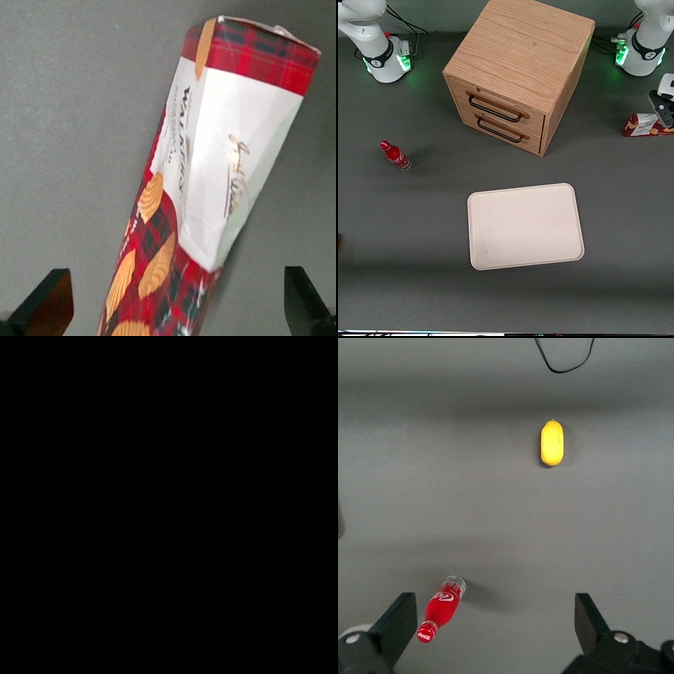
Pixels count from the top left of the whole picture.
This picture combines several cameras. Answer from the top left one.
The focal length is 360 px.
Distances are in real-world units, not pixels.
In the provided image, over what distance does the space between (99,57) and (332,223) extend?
0.199m

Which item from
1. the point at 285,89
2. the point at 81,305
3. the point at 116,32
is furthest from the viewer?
the point at 81,305

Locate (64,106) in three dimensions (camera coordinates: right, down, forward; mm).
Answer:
(-63, -38, 229)

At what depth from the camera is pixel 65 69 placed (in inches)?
8.75

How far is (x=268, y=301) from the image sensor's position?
0.277 metres

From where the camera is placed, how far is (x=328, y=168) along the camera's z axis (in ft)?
0.807

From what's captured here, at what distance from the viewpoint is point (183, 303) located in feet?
0.460

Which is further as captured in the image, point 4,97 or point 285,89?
point 4,97

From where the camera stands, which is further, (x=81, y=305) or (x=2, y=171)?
(x=81, y=305)

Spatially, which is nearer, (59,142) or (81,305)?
(59,142)

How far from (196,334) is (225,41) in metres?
0.114

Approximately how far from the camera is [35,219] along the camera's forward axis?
25.1cm

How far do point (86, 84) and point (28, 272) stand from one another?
0.137 m

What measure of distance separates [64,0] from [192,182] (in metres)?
0.145

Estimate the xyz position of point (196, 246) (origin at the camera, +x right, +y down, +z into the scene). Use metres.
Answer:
(0.011, 0.029, 0.134)

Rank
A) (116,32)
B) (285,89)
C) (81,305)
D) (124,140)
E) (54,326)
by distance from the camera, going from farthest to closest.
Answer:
(81,305) > (124,140) > (116,32) > (54,326) > (285,89)

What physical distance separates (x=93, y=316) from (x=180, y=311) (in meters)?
0.156

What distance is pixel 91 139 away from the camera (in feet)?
0.772

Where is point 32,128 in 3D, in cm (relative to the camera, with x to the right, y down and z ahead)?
(-8.4, -2.5, 23.2)

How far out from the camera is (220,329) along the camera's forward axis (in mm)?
283

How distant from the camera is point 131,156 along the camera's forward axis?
0.240 m

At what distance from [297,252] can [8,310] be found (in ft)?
0.694

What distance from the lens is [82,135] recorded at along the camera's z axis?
0.770 feet
